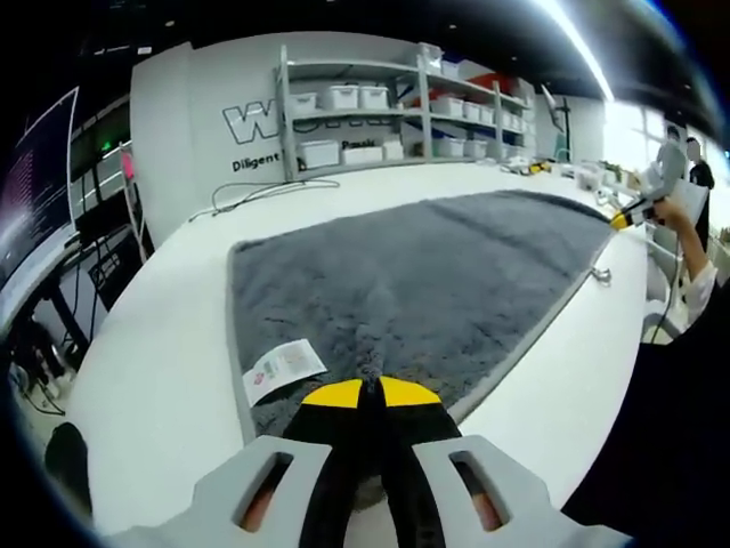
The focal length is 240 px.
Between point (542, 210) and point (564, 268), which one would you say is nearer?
point (564, 268)

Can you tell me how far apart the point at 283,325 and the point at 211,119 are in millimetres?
2808

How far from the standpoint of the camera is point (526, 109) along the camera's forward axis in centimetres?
309.6

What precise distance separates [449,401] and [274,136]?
2820 millimetres

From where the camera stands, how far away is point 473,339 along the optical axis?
0.142 meters

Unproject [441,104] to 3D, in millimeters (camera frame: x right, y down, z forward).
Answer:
(932, -2165, 2480)

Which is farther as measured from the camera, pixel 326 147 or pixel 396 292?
pixel 326 147

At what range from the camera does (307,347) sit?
0.148m

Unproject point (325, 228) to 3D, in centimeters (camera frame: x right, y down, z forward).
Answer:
(-6.7, -6.6, 35.8)

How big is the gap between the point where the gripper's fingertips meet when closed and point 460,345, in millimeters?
61

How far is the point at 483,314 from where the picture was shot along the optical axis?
0.532ft

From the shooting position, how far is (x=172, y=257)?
356 millimetres

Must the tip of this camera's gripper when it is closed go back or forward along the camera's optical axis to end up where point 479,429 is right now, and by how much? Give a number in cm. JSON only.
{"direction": "back", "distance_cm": 3.2}

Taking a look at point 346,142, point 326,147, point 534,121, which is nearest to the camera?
point 326,147

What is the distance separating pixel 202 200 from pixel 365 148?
1879mm

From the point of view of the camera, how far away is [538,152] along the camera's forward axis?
3.829 meters

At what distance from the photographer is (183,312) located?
19.6 cm

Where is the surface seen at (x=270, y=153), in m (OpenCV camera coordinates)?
(-1.082, -1.297, 2.264)

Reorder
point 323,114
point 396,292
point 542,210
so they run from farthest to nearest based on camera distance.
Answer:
point 323,114
point 542,210
point 396,292

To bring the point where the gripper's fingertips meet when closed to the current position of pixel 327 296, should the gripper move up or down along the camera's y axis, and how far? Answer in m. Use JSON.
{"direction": "up", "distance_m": 0.031}

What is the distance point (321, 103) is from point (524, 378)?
8.531 ft

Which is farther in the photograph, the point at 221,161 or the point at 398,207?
the point at 221,161

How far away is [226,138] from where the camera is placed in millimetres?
1953

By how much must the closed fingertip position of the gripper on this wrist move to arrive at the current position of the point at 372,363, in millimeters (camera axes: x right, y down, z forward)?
(4, 2, 9)

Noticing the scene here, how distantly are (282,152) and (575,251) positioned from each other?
108.14 inches

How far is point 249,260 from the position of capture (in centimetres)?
27.4

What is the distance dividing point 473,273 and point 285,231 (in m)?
0.297
